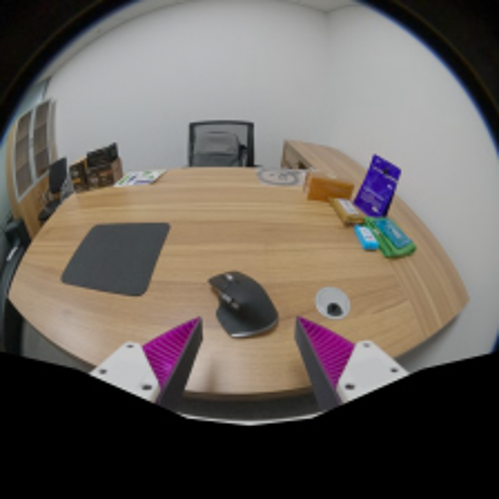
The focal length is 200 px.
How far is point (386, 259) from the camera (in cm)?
40.1
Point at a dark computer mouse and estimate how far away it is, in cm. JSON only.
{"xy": [246, 308], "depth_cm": 25.3}
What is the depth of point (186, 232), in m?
0.419
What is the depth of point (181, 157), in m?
1.704
